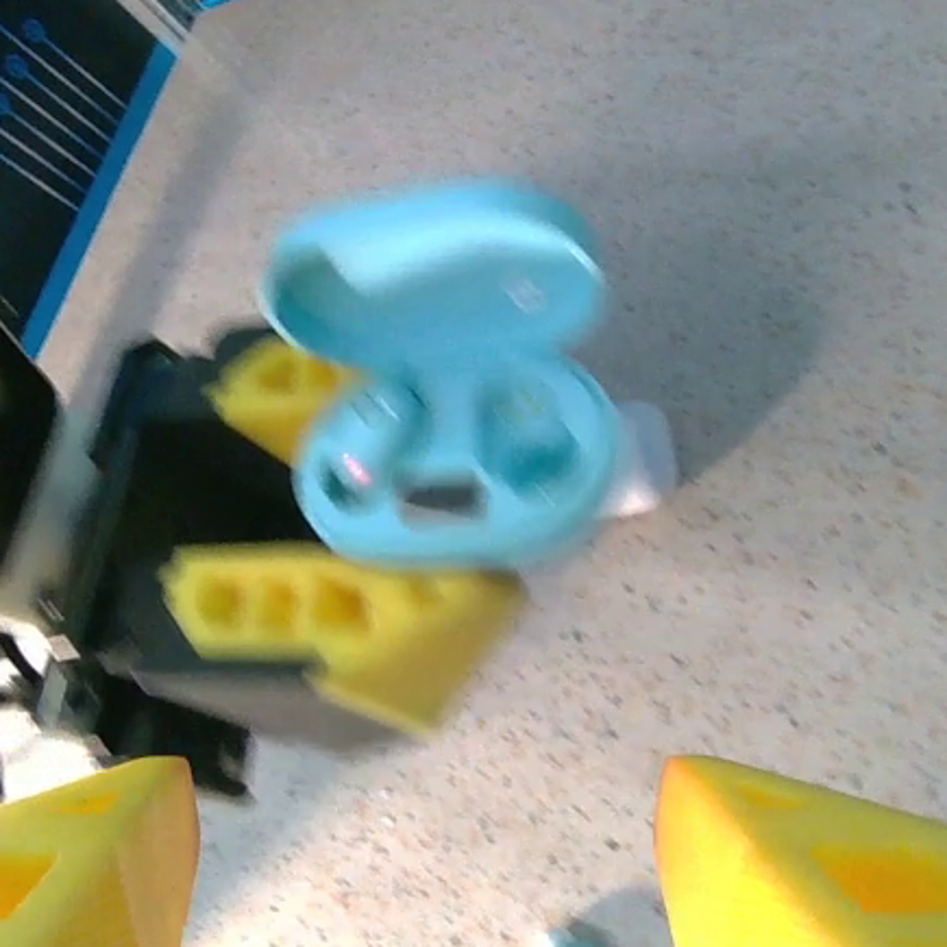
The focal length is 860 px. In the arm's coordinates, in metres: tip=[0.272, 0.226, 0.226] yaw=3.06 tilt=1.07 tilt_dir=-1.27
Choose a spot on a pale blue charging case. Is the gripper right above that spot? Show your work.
Pale blue charging case: at (456, 290)
Spot straight below the gripper: (831, 888)
Gap right in the image ≈ -0.004 m
Gap up in the image ≈ 0.087 m
Image right, in the arm's axes = (cos(yaw), sin(yaw)) = (cos(3.06), sin(3.06)) = (-0.997, 0.082)
Image up, in the arm's axes = (-sin(yaw), cos(yaw)) = (-0.082, -0.997)
Move = gap right × image right + gap up × image up = -0.004 × (-0.997, 0.082) + 0.087 × (-0.082, -0.997) = (-0.003, -0.087) m
Goal = tip + move = (0.272, 0.226) + (-0.003, -0.087) = (0.269, 0.139) m
Length of the move = √((-0.003)² + (-0.087)²) = 0.087 m
Lined up (within 0.02 m)? 0.087 ≥ 0.02, so no
